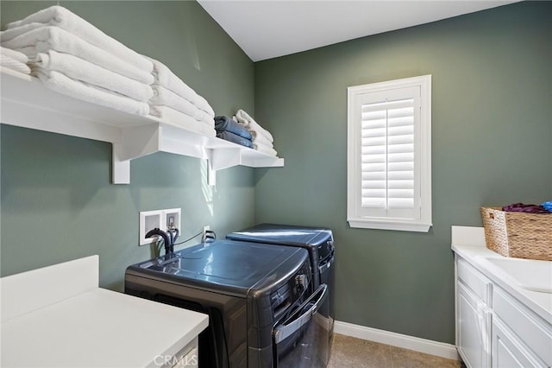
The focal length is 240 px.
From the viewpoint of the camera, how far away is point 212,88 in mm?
1809

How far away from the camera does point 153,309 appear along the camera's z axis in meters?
0.83

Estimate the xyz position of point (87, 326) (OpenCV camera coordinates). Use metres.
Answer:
(-0.57, 0.43, 0.73)

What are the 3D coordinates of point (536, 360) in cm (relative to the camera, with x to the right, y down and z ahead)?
(98, 66, 91)

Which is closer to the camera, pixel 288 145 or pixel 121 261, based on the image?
pixel 121 261

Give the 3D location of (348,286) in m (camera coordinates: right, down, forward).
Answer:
(0.62, 0.88, 2.08)

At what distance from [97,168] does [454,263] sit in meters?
2.32

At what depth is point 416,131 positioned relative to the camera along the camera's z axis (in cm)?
187

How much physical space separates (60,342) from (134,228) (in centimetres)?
59

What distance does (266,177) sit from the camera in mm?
2391

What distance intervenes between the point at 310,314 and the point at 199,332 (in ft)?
1.73

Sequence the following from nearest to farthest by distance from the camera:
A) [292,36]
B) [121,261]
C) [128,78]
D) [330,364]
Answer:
[128,78], [121,261], [330,364], [292,36]

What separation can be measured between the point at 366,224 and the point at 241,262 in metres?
1.27

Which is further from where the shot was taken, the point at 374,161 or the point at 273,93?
the point at 273,93

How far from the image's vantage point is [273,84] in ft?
7.84

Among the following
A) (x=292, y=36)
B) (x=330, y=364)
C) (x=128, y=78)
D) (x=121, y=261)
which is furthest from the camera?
(x=292, y=36)

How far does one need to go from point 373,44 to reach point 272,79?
938mm

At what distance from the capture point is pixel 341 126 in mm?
2115

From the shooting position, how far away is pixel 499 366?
45.9 inches

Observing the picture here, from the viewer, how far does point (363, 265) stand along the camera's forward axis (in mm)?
2029

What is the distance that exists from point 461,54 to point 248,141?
1.70 m

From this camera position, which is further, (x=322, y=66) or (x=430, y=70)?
(x=322, y=66)

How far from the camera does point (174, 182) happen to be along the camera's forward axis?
56.3 inches
